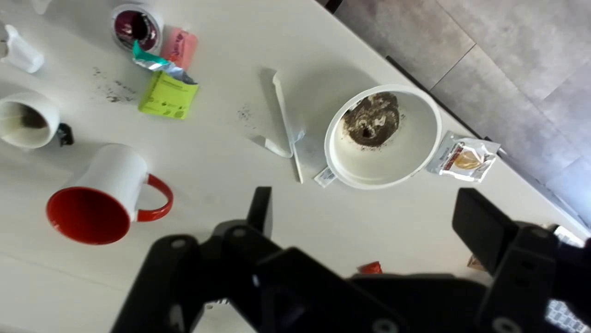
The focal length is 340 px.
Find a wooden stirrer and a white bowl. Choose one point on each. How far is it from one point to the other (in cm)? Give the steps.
Wooden stirrer: at (297, 165), depth ≈ 50.6 cm
White bowl: at (386, 171), depth ≈ 48.9 cm
Offset in the image plane ≈ 12.8 cm
Depth offset = 50.6 - 48.9 = 1.7 cm
Distance = √(offset in the image plane² + depth offset²) = √(12.8² + 1.7²) = 12.9 cm
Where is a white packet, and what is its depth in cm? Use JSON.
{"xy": [282, 104], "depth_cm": 44.7}
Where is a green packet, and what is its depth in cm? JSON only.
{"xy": [168, 95], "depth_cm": 40.5}
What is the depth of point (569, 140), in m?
1.609
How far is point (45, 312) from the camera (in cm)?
65.1
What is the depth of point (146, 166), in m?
0.486
